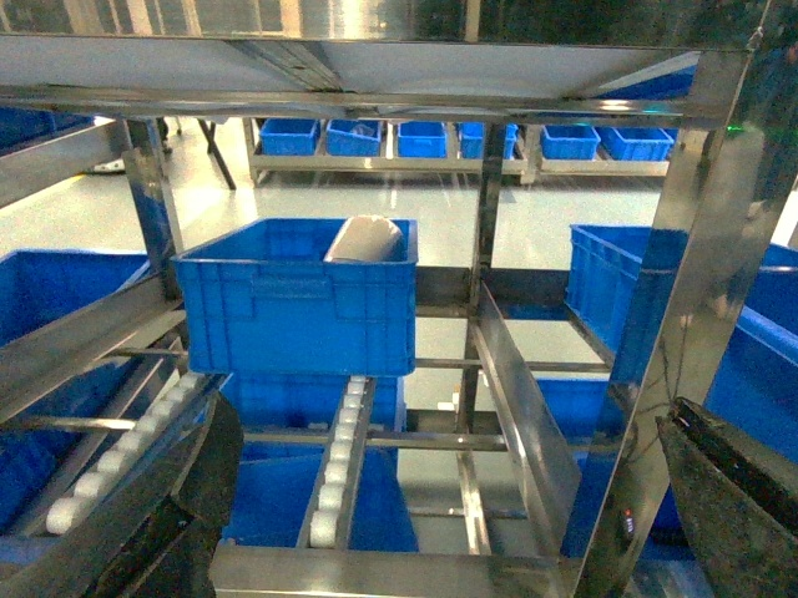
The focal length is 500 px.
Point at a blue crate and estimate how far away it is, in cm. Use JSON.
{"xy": [269, 308], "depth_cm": 65.3}
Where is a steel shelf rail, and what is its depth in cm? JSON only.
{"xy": [732, 137], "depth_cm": 20.6}
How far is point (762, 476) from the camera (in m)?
0.075
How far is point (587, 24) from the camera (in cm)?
18.9
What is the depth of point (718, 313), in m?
0.247
